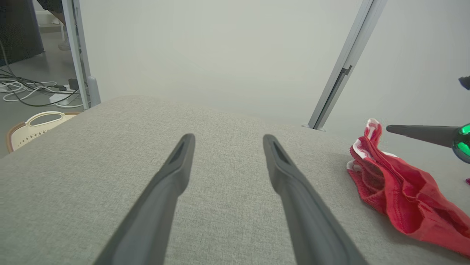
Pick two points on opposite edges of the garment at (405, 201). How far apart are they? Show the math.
Actual size: about 7.1 cm
Opposite edges: (388, 218), (432, 176)
Size in pixels = sqrt((432 - 388)^2 + (218 - 176)^2) = 61 px
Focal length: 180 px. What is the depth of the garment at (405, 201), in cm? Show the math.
Depth = focal length * actual size / size in pixels = 180 * 7.1 / 61 = 21.0 cm
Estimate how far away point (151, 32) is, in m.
0.672
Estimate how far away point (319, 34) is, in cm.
60.0
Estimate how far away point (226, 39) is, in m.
0.648
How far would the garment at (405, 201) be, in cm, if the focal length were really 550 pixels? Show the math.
Depth = focal length * actual size / size in pixels = 550 * 7.1 / 61 = 64.0 cm
